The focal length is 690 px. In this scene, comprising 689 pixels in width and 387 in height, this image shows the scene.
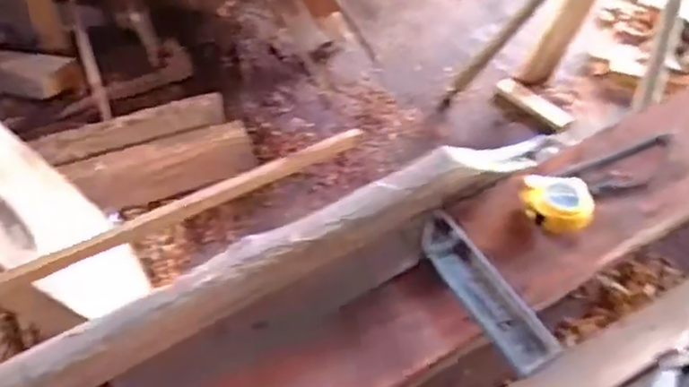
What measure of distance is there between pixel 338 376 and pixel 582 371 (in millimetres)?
239

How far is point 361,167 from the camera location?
1.838 m

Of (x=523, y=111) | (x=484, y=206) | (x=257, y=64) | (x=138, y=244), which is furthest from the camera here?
(x=257, y=64)

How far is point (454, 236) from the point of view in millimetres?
672

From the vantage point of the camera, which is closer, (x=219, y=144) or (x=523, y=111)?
(x=219, y=144)

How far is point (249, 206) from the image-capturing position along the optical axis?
171.5cm

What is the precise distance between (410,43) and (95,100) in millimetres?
901

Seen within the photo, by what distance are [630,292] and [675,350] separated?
161mm

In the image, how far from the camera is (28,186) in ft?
3.919

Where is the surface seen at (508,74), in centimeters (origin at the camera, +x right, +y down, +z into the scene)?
(50.9, -37.0, 213.2)

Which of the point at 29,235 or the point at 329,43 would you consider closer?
the point at 29,235

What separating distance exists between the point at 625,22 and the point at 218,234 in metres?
1.456

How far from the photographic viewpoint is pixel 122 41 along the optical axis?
2.099 m

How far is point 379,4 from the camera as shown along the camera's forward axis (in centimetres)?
231.4

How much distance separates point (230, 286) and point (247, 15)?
5.604 feet

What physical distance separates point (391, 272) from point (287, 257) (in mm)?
114

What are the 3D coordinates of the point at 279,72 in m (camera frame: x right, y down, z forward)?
(-0.199, -0.372, 2.097)

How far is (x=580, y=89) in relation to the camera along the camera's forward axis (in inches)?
81.26

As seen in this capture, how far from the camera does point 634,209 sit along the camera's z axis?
2.312 ft

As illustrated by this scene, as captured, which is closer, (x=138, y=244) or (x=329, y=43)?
(x=138, y=244)

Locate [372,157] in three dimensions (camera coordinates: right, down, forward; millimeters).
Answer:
(77, -99, 1869)

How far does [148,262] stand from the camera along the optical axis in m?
1.634

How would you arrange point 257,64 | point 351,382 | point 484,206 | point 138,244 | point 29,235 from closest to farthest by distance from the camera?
point 351,382
point 484,206
point 29,235
point 138,244
point 257,64
